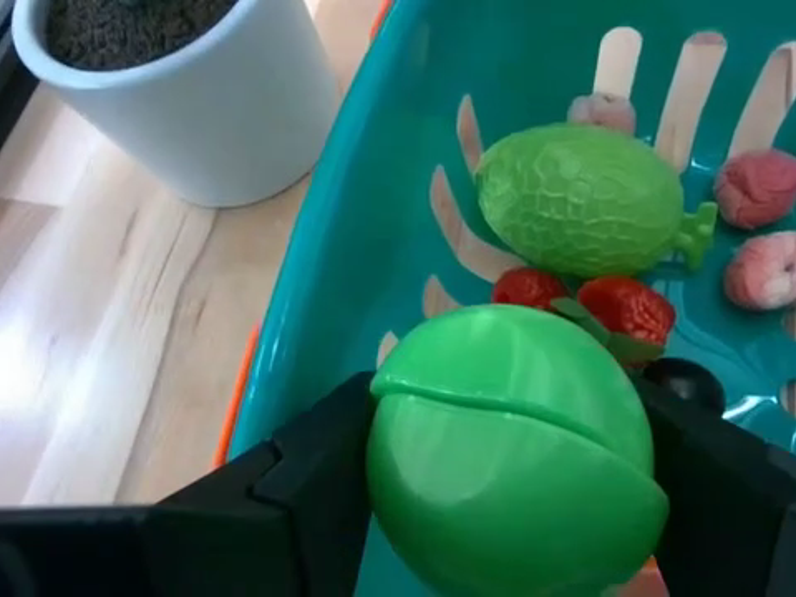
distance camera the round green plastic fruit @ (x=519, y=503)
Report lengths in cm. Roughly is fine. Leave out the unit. 7
